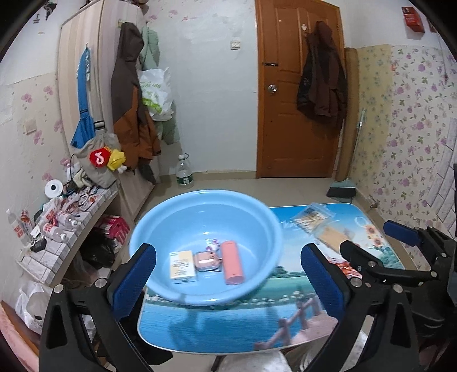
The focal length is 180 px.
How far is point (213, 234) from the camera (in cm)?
39.1
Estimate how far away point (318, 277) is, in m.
0.079
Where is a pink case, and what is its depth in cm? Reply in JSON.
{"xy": [234, 275], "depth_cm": 27.7}
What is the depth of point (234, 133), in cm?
157.7
